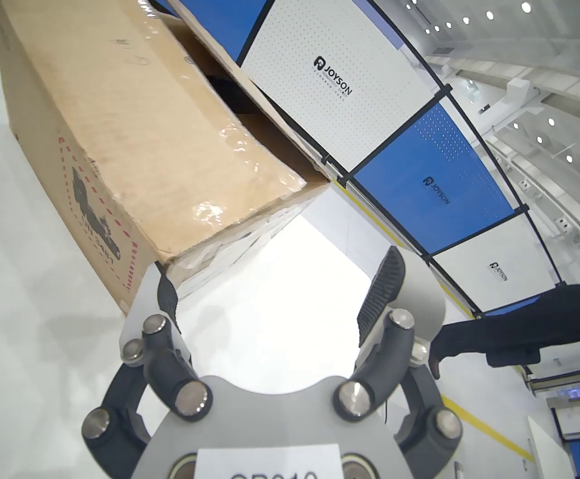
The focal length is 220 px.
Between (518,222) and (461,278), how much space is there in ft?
3.481

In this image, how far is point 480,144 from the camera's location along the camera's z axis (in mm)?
1985

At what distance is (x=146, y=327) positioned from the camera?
78mm

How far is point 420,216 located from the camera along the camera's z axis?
103.20 inches

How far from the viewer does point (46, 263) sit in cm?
19.9

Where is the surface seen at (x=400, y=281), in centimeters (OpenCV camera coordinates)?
(4.5, 1.7, 8.5)

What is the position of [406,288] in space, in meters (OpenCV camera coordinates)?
(0.046, 0.019, 0.082)

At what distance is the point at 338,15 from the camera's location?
5.252 ft

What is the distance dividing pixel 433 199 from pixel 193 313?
288.4 centimetres

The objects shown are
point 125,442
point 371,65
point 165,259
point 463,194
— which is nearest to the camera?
point 125,442

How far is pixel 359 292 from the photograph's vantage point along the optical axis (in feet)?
1.545

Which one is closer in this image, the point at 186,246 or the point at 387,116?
the point at 186,246

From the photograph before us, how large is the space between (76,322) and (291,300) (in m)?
0.258

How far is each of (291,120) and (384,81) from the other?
92.9 centimetres

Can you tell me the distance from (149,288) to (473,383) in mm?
3159

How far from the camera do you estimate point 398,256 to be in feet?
0.308

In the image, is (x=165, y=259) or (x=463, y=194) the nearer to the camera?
(x=165, y=259)

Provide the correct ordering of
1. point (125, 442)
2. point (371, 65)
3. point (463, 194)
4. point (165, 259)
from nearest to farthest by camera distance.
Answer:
point (125, 442) → point (165, 259) → point (371, 65) → point (463, 194)

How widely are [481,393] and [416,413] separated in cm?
321.3

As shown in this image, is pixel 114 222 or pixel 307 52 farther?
pixel 307 52

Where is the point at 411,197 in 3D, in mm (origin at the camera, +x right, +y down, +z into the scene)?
(1458, -467, 2497)

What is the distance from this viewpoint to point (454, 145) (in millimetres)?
2039

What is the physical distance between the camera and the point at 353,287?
46.7 centimetres
